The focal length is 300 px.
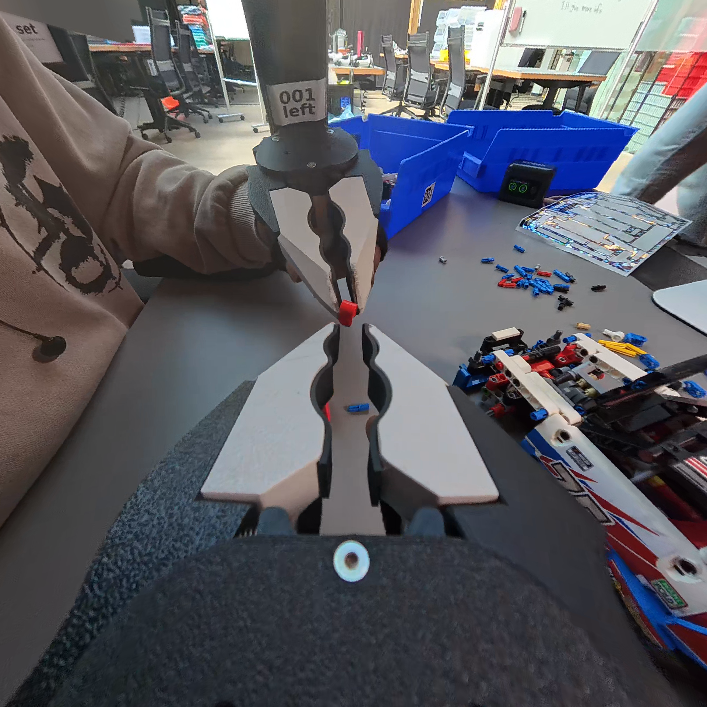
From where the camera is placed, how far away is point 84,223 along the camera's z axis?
25.8 centimetres

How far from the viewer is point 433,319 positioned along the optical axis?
12.07 inches

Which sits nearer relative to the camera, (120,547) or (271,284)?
(120,547)

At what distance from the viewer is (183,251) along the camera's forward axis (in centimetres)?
31.5

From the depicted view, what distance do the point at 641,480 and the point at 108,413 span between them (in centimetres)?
33.2

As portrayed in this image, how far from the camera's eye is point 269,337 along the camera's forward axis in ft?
0.93

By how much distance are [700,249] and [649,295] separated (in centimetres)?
19.8

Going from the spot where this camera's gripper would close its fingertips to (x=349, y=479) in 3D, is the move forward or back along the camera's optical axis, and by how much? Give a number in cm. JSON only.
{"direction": "forward", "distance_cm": 3.9}

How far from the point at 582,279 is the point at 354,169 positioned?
327mm

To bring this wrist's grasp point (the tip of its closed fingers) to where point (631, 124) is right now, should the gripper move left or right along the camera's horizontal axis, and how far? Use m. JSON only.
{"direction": "right", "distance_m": 3.688}

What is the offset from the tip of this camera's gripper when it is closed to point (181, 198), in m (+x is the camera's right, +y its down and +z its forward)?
(-0.168, -0.138, 0.138)

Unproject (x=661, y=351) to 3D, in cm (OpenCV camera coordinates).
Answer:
(29.1, -0.2, 28.0)

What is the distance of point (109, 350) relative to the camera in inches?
9.87

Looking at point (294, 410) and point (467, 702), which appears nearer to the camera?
point (467, 702)

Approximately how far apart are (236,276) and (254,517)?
0.33m

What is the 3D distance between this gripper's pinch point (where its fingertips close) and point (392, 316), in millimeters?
164

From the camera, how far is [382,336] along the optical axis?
0.12 meters

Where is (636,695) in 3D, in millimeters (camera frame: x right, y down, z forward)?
(37, 45, 39)

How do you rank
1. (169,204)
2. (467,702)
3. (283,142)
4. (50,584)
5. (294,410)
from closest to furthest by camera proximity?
(467,702), (294,410), (50,584), (283,142), (169,204)

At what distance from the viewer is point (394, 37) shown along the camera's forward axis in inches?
187.97

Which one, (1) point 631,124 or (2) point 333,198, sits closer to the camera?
(2) point 333,198

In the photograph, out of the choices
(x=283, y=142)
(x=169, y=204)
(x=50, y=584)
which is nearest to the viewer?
(x=50, y=584)

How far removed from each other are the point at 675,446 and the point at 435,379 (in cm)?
13.4

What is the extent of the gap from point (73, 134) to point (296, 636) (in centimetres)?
39.5

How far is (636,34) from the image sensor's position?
6.805ft

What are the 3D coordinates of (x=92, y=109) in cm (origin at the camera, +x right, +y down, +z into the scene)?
(-24.4, -22.9, 27.8)

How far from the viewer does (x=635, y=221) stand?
43.8 cm
